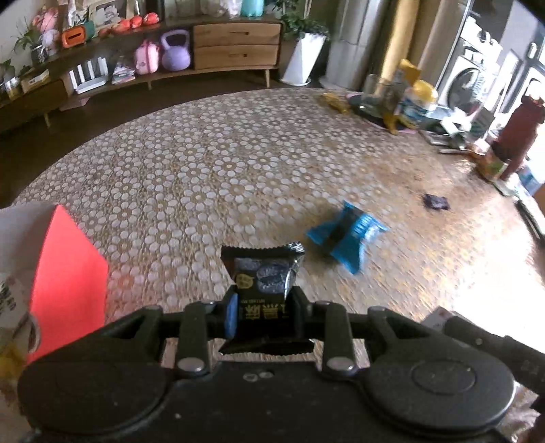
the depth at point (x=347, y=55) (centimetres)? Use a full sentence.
Along the camera's viewing axis, point (x=347, y=55) is 128.0 cm out.
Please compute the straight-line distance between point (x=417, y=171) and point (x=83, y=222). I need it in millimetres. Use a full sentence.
A string stretched from point (x=417, y=171) to point (x=83, y=222) would measure 521 mm.
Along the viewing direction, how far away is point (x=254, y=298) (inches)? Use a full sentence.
In camera coordinates, point (x=254, y=298) has a depth of 5.4 in.
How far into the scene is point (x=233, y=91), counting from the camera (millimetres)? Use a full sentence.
The estimated depth of point (x=233, y=91) from the camera is 1372 mm.
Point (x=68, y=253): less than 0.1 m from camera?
no
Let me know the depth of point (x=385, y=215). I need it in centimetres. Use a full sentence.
From where the picture was taken, point (x=385, y=215) is about 31.6 cm away.
